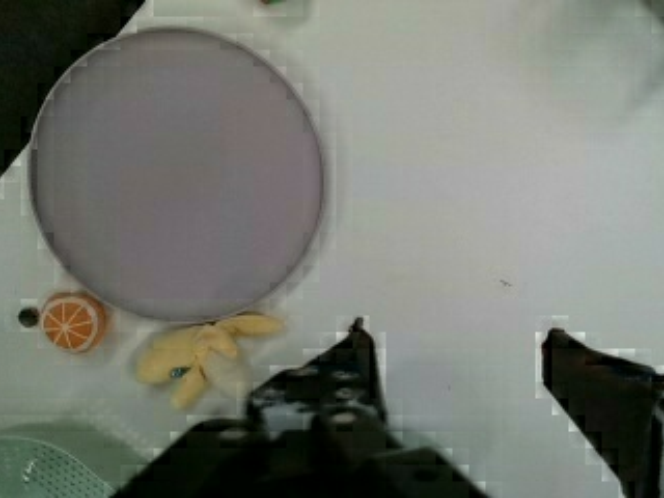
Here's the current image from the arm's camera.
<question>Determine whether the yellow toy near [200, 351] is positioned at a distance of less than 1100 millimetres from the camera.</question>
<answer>Yes</answer>
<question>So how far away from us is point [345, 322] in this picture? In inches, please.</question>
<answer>It's 20.4 inches away.</answer>
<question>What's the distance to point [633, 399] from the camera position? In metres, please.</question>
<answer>I'd estimate 0.134 metres.</answer>
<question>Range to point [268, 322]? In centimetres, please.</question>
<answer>Maybe 51.4 centimetres.</answer>
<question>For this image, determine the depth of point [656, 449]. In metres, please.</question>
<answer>About 0.125 metres from the camera.</answer>
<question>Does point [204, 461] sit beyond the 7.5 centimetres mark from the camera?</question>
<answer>Yes</answer>
